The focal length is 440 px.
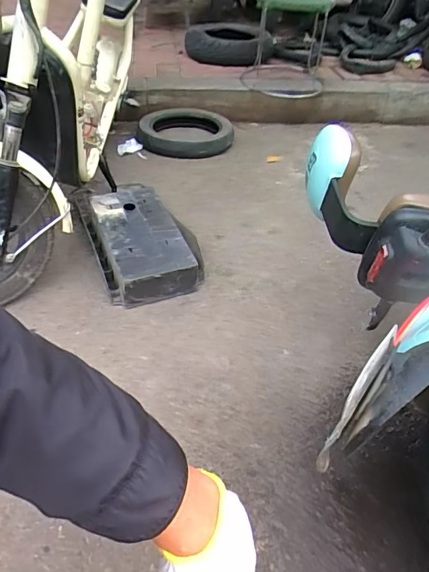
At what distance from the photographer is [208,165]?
4.807 ft

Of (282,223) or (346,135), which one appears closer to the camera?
(346,135)

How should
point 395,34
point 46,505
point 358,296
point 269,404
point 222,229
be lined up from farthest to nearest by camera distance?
point 395,34 > point 222,229 > point 358,296 > point 269,404 > point 46,505

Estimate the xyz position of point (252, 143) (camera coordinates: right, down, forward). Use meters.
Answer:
(0.139, -0.520, 1.607)

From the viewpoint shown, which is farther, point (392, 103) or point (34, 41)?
point (392, 103)

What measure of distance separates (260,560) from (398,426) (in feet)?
1.056

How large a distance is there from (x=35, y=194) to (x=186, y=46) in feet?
4.568

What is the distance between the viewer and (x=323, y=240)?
1150 millimetres

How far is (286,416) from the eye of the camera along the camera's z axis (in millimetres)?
745

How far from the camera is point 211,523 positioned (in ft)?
1.078

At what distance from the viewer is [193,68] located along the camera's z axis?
1.746 metres

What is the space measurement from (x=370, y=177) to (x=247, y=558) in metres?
1.320

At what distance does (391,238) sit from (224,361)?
375 millimetres

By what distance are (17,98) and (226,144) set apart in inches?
35.93

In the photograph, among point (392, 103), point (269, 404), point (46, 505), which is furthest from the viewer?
point (392, 103)

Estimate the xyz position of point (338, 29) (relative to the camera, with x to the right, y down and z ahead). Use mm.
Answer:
(574, -1186, 2033)

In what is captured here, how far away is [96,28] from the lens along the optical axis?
3.981 ft

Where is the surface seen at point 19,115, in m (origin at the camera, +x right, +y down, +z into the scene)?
(-0.324, -0.284, 0.732)

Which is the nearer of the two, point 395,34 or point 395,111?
point 395,111

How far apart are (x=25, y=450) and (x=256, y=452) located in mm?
505

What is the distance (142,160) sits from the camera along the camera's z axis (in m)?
1.496

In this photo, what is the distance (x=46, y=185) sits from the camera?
2.777 ft

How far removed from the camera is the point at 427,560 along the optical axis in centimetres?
58.1
